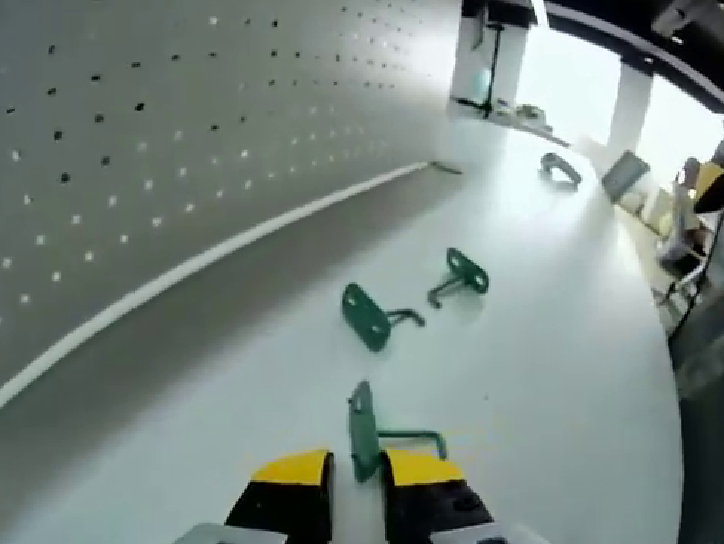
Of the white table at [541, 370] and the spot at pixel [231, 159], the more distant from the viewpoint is the spot at pixel [231, 159].
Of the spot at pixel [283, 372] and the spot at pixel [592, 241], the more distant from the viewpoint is the spot at pixel [592, 241].
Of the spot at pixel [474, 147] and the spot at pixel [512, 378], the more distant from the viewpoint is the spot at pixel [474, 147].
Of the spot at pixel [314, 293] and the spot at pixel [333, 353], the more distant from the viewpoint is the spot at pixel [314, 293].
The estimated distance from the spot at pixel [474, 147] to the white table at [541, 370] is 0.71 metres.
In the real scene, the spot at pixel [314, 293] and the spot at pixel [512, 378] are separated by 0.14 metres, point to point.
